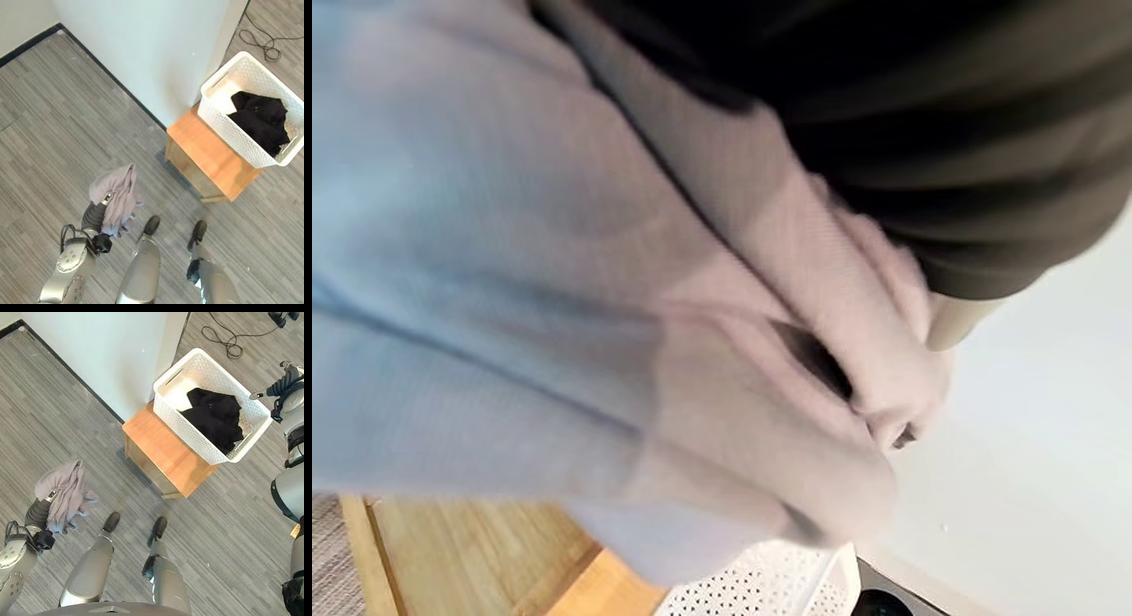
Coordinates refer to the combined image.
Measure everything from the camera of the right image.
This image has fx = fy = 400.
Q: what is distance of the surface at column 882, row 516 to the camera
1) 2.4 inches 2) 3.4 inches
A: 2
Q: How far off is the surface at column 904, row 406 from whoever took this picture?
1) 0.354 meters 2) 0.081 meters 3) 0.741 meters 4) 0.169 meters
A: 2
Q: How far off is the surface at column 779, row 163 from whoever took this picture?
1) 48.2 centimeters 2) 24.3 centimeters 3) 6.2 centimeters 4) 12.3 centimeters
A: 3
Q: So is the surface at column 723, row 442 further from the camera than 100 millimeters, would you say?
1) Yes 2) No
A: 2
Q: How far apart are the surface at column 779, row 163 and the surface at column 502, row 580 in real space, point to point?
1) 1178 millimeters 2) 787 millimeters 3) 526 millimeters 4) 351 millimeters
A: 4
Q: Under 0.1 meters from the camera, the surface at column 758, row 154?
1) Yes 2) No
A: 1
